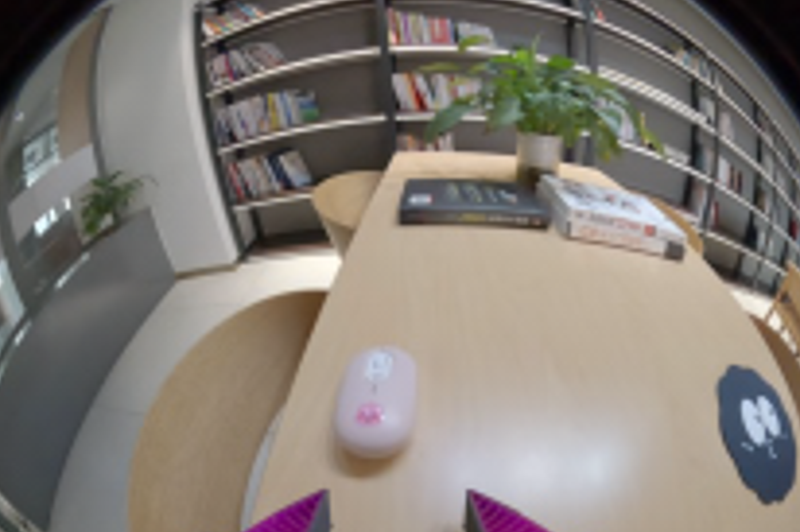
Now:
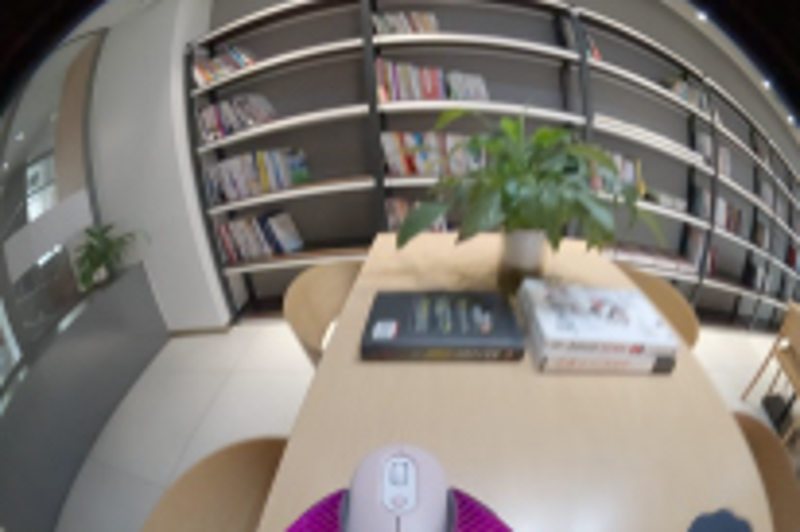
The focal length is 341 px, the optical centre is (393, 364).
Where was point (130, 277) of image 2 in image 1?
[136, 223]
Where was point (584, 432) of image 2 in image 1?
[614, 282]
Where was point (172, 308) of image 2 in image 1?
[180, 251]
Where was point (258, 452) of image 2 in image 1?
[292, 306]
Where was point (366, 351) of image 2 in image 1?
[405, 214]
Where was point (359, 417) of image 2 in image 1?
[403, 260]
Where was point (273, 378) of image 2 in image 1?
hidden
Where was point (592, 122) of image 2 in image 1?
[596, 73]
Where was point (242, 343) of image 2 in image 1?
[250, 278]
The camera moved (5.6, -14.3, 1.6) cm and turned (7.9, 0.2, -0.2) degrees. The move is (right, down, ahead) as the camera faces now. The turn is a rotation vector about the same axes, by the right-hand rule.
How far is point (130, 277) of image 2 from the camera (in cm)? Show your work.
Same point in image 1: (136, 223)
Lens distortion: too large to triangulate
Depth ≈ 173.4 cm
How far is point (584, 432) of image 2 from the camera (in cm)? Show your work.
Same point in image 1: (614, 282)
Lens distortion: too large to triangulate
Depth ≈ 37.4 cm
